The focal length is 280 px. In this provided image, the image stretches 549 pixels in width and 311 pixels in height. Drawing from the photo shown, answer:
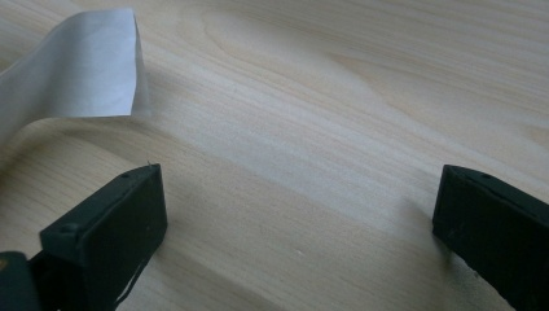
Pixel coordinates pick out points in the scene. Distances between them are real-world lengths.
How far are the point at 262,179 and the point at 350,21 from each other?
0.098 metres

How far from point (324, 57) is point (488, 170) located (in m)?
0.083

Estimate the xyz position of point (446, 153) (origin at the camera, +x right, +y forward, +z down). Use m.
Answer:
(0.068, 0.111, -0.001)

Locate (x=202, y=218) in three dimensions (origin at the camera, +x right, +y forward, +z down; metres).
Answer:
(-0.025, 0.100, 0.022)

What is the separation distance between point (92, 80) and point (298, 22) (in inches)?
3.93

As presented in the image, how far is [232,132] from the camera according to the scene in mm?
116

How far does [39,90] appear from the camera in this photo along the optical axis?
0.384 ft

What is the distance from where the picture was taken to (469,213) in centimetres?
7.3

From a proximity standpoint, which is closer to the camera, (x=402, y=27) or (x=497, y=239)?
(x=497, y=239)

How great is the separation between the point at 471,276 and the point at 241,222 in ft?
0.256

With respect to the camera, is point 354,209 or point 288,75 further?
point 288,75

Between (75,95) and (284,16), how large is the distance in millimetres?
105

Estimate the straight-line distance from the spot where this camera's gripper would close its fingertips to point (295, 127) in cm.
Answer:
1.8

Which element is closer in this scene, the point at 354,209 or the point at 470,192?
the point at 470,192

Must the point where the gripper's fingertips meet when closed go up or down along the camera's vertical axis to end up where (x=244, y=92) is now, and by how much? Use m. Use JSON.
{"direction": "up", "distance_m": 0.034}

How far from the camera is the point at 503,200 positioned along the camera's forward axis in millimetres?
65

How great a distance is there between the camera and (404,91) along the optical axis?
0.409ft

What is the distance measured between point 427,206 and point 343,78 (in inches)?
2.54

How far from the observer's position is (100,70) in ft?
0.383

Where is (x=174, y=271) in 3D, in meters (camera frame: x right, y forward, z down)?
(-0.033, 0.092, 0.038)

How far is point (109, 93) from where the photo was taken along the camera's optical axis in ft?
0.376

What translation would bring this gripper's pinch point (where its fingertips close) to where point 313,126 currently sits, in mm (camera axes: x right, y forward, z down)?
(8, 4, -18)

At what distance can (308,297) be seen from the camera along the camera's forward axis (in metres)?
0.089

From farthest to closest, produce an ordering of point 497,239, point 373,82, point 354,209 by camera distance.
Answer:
point 373,82, point 354,209, point 497,239

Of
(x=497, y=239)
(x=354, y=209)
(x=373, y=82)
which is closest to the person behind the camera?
(x=497, y=239)

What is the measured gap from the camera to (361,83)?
0.415 ft

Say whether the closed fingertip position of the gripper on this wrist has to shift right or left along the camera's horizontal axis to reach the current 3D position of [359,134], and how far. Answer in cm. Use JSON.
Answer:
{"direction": "right", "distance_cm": 2.6}
